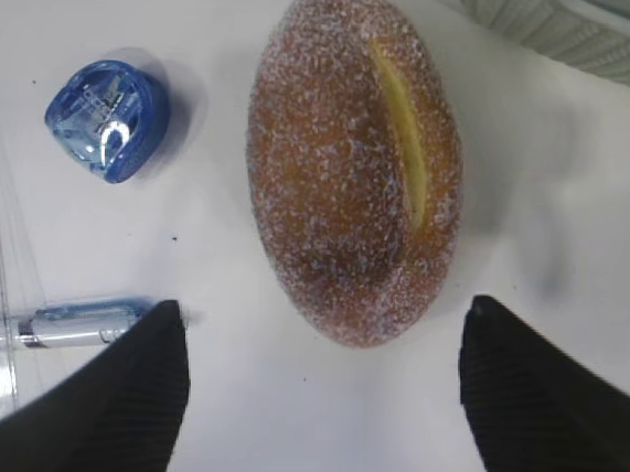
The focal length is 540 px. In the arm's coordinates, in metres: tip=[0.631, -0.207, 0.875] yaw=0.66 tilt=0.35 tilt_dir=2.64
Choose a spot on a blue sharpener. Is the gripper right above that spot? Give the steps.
Blue sharpener: at (108, 116)
Where the gripper would land: (331, 283)
Error right in the picture ≈ -0.083 m
Error up in the picture ≈ 0.046 m
Picture right, in the arm's axes = (cos(yaw), sin(yaw)) = (cos(0.66), sin(0.66)) = (0.790, 0.613)
Picture up, in the arm's axes = (-sin(yaw), cos(yaw)) = (-0.613, 0.790)
Move = error right × picture right + error up × picture up = -0.083 × (0.790, 0.613) + 0.046 × (-0.613, 0.790) = (-0.094, -0.015) m
Goal = tip + move = (0.631, -0.207) + (-0.094, -0.015) = (0.537, -0.222) m
Length of the move = √((-0.094)² + (-0.015)²) = 0.095 m
Lined up (within 0.02 m)? 0.095 ≥ 0.02, so no
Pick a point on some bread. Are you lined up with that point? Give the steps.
Bread: at (356, 165)
Where the gripper would land: (331, 283)
Error right in the picture ≈ 0.007 m
Error up in the picture ≈ 0.031 m
Picture right, in the arm's axes = (cos(yaw), sin(yaw)) = (cos(0.66), sin(0.66)) = (0.790, 0.613)
Picture up, in the arm's axes = (-sin(yaw), cos(yaw)) = (-0.613, 0.790)
Move = error right × picture right + error up × picture up = 0.007 × (0.790, 0.613) + 0.031 × (-0.613, 0.790) = (-0.013, 0.029) m
Goal = tip + move = (0.631, -0.207) + (-0.013, 0.029) = (0.618, -0.178) m
Length of the move = √((-0.013)² + 0.029²) = 0.032 m
Lined up (within 0.02 m)? 0.032 ≥ 0.02, so no
